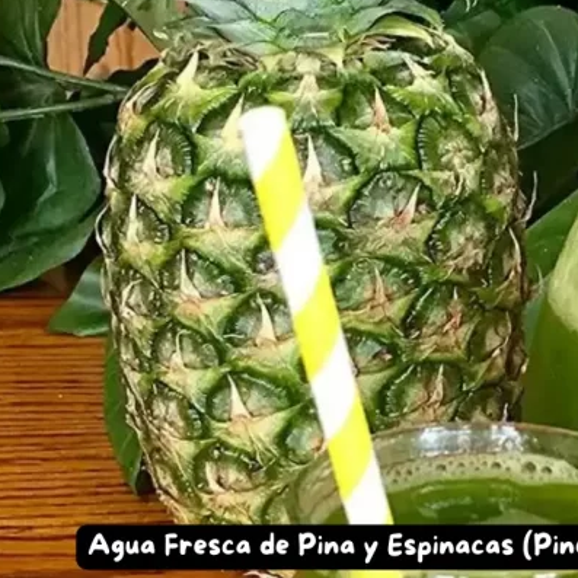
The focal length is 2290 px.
### Which has more distance from the camera: the surface at 380,123 or the yellow striped straw?
The surface at 380,123

### Estimate how far from the lens the surface at 539,449 is.
21.4 in

### Please compute the straight-line distance between the yellow striped straw at pixel 315,312 and the surface at 380,123.
6.1 in

### What's the distance from my viewpoint to the surface at 322,61?
25.8 in

### Camera-to-surface at 206,431 range?
26.2 in

